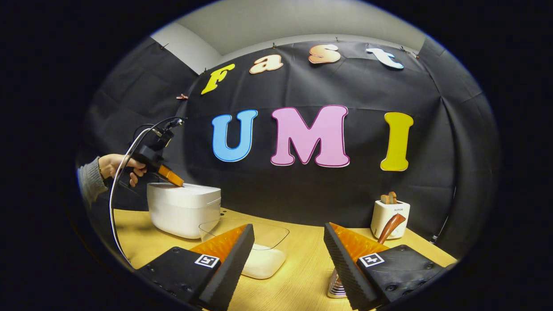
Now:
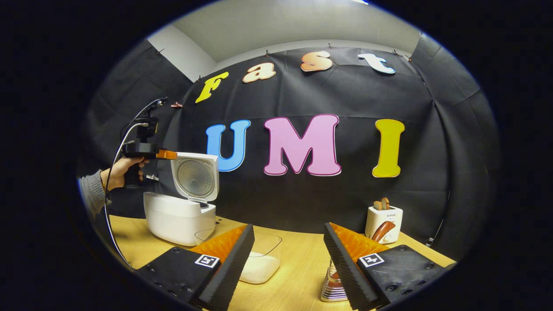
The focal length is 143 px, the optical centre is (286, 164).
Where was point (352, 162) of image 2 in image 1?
[361, 154]
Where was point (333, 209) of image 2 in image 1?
[340, 202]
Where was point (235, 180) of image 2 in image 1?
[241, 171]
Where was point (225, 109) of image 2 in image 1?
[232, 99]
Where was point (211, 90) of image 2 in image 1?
[217, 81]
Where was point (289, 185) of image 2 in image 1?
[296, 176]
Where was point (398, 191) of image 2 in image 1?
[405, 186]
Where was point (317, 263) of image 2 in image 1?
[324, 257]
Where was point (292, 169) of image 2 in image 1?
[300, 159]
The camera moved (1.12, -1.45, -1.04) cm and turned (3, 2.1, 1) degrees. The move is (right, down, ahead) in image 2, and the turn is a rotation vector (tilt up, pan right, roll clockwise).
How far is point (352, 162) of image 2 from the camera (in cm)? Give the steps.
In image 1: (361, 154)
Lens distortion: too large to triangulate
Estimated depth ≈ 57.8 cm
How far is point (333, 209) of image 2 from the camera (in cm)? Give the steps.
In image 1: (340, 202)
Lens distortion: too large to triangulate
Estimated depth ≈ 61.2 cm
